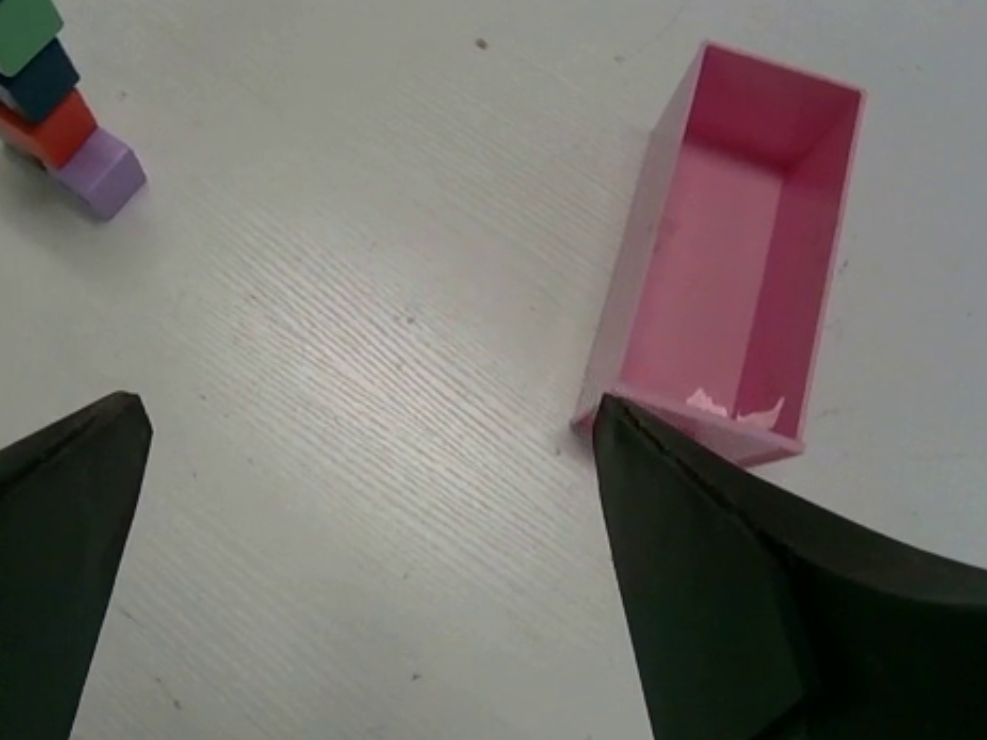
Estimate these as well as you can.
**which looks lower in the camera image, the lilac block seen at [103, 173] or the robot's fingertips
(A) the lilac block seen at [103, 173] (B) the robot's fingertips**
B

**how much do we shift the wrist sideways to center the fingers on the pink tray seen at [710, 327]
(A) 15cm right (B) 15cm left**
A

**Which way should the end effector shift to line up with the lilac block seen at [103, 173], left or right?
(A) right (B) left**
B

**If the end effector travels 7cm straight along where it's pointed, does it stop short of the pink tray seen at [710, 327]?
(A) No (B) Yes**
B

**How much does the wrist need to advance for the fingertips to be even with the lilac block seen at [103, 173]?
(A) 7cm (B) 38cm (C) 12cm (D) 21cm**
D

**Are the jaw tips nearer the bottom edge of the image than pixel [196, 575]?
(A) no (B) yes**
A

